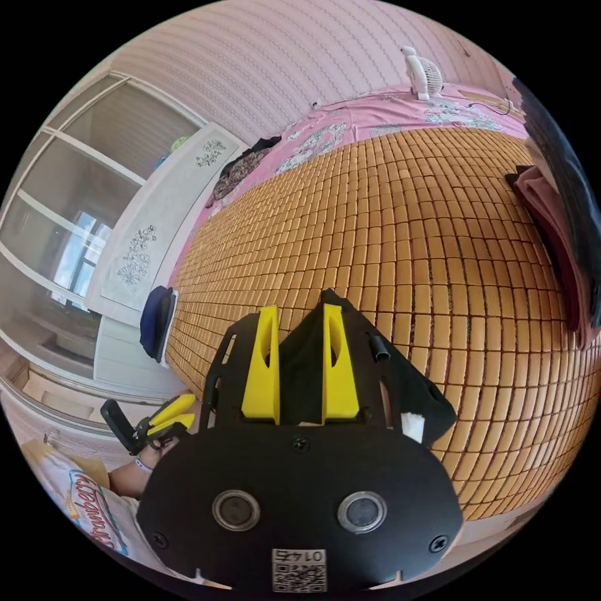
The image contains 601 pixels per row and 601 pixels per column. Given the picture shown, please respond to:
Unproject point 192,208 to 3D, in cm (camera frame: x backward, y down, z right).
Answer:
(-101.9, -71.5, -78.6)

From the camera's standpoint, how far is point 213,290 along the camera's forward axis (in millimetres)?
501

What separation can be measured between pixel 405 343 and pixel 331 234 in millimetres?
234

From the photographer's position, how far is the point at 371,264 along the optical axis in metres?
0.25

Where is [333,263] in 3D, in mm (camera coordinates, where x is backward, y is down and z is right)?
(-287, -72, 56)

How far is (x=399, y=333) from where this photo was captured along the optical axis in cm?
19.0

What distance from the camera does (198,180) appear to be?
1.01 meters

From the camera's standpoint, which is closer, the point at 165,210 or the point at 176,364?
the point at 176,364

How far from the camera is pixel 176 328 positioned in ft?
2.01

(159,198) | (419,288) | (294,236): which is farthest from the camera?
(159,198)

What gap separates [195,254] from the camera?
79.3cm

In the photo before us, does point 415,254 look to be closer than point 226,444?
No

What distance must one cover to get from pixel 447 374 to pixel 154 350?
951 millimetres

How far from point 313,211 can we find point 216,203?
954mm

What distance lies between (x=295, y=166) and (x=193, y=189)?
0.98 meters

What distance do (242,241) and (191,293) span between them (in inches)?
12.58

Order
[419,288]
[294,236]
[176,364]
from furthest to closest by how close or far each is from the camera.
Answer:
[176,364]
[294,236]
[419,288]

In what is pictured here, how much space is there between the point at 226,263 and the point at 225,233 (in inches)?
7.70

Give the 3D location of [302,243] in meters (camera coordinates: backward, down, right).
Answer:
(-0.353, -0.132, 0.005)

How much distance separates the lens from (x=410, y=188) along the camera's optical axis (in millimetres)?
238

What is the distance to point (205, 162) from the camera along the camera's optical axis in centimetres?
100.4

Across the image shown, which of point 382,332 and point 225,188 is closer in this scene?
point 382,332

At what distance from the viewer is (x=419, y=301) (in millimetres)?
186
